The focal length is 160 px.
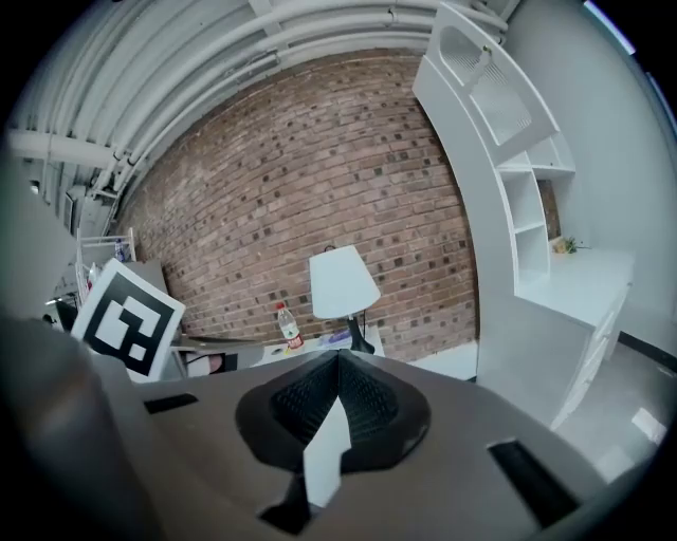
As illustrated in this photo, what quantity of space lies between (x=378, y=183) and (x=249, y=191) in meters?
0.71

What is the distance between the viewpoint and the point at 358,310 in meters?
0.39

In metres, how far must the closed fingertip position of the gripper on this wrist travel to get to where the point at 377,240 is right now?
0.72

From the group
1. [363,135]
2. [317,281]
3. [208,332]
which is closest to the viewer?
[317,281]

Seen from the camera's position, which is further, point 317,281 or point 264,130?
point 264,130

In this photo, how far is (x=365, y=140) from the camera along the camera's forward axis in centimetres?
69.4

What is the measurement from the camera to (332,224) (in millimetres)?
778

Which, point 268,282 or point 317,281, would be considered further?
point 268,282

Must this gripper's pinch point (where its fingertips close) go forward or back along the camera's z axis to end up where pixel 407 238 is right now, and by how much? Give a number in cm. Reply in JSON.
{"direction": "forward", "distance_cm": 64.7}

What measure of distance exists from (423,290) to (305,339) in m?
0.72

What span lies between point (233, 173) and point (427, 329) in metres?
1.47

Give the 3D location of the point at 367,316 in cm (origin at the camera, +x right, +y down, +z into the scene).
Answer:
(14.9, 24.1, 82.9)

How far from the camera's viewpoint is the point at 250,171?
77.0 cm

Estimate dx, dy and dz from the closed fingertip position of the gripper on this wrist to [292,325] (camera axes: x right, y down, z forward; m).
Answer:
(-0.178, 0.162, 0.492)

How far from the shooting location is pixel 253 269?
2.799 feet

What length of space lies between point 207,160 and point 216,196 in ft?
1.03

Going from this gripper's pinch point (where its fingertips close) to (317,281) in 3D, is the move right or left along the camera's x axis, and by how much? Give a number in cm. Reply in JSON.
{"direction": "left", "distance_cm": 5.2}

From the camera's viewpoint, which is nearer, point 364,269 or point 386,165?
point 364,269

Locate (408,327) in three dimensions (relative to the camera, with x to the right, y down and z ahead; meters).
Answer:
(0.381, 0.308, 0.818)

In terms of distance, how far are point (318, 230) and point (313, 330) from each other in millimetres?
546

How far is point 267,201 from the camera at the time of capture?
2.588 feet

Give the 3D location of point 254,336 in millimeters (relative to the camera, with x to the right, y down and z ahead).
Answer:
(-548, 421, 919)

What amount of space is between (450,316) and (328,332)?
2.295 ft

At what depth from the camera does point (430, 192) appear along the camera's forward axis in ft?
2.32

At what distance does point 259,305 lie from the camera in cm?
88.2

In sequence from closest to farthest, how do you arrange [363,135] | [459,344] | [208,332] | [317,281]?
[317,281], [363,135], [459,344], [208,332]

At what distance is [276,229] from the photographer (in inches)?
31.79
